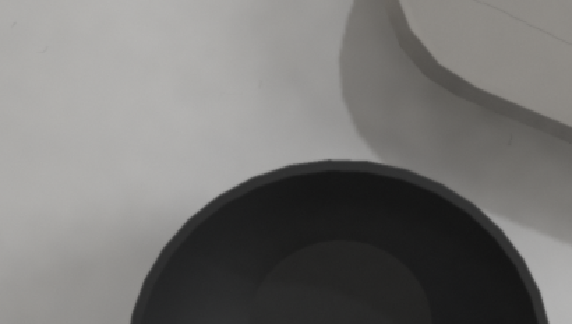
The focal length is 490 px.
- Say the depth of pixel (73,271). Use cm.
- Approximately 18.6cm.
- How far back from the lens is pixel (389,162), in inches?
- Around 6.8in.
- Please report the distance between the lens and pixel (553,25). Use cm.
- Its depth is about 16.1cm.
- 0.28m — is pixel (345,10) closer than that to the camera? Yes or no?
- Yes
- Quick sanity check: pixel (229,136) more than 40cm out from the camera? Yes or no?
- No
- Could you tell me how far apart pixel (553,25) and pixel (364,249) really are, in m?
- It's about 0.099m.
